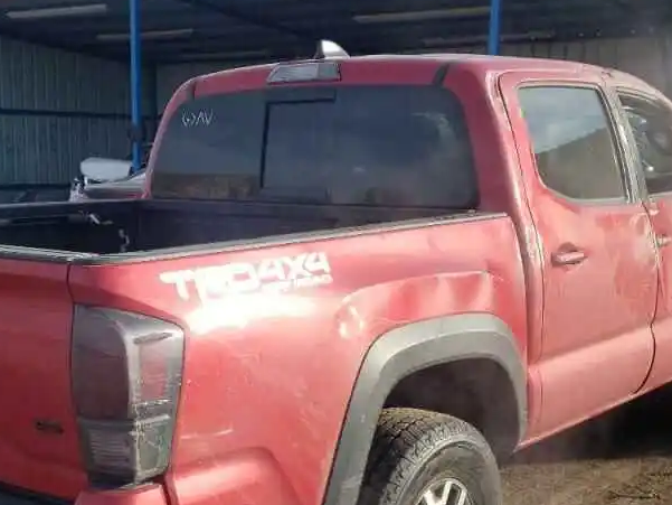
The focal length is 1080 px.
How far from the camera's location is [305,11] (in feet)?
63.6

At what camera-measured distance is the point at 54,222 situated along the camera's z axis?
4.63 metres

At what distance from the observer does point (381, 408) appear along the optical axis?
10.4 ft

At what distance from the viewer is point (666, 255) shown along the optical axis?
477cm

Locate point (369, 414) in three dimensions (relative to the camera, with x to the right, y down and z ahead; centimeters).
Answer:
(9, 45, 297)

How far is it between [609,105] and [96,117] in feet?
70.6

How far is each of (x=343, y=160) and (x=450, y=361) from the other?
113 cm

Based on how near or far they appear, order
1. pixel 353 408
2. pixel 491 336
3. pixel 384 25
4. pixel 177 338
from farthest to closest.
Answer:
pixel 384 25, pixel 491 336, pixel 353 408, pixel 177 338

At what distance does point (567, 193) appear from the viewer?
414 centimetres

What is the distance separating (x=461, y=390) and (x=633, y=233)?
4.02ft

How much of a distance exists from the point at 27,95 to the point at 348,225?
65.8 feet

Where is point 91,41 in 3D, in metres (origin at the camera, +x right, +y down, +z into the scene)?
(-5.23, -4.47, 23.15)

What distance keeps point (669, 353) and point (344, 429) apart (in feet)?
7.79

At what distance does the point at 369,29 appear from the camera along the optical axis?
21.4 m

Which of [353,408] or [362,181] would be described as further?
[362,181]

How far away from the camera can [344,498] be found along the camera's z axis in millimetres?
2901

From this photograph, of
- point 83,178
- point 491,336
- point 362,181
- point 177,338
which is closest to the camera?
point 177,338

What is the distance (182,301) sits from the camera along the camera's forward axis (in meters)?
2.50

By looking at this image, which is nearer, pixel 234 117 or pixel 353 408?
pixel 353 408

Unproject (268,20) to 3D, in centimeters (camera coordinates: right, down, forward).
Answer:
(-125, -420, 2020)

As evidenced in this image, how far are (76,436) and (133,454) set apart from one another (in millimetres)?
173

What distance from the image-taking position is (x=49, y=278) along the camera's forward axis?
248 centimetres
